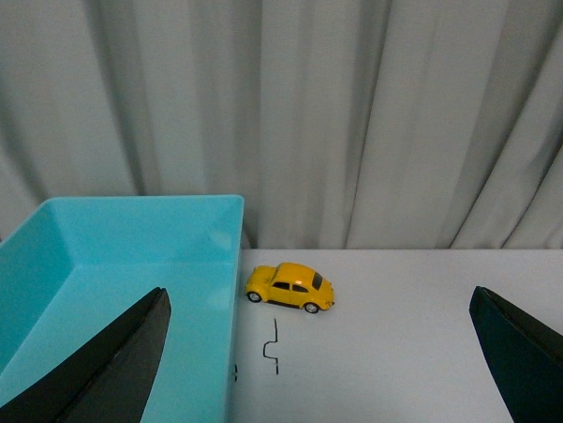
What depth does the camera see pixel (525, 148) at?
43.8 cm.

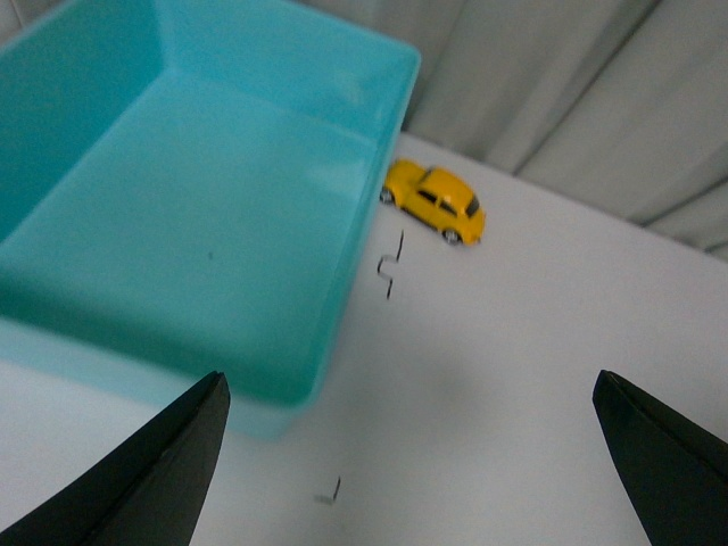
What depth does the camera see pixel (706, 49) at?
32.8 cm.

